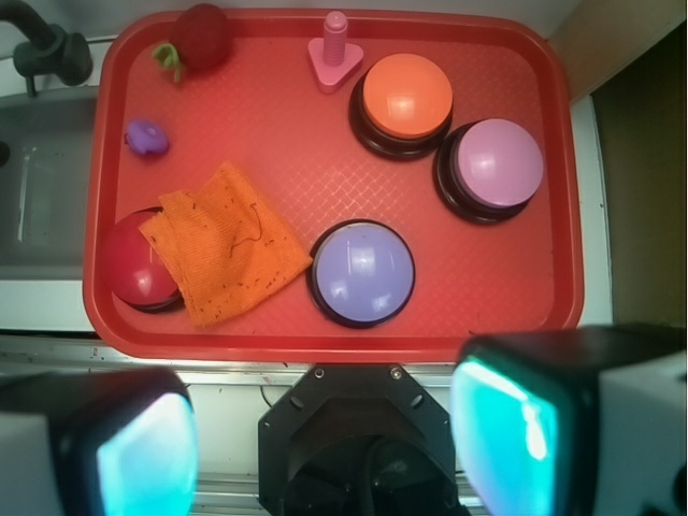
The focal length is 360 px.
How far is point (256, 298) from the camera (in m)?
0.278
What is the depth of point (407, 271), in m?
0.264
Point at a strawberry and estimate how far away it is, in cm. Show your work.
Location: (201, 37)
Endpoints: (176, 22), (216, 64)
Apparent span = sqrt((216 - 176)^2 + (64 - 22)^2) = 58 px
Real span ≈ 4.6 cm
Distance = focal length * real span / apparent span = 360 * 4.6 / 58 = 28.6 cm
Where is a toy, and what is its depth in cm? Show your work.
Location: (146, 135)
Endpoints: (126, 137), (167, 137)
Apparent span = 167 - 126 = 41 px
Real span ≈ 3.2 cm
Distance = focal length * real span / apparent span = 360 * 3.2 / 41 = 28.1 cm
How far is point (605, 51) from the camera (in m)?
0.253
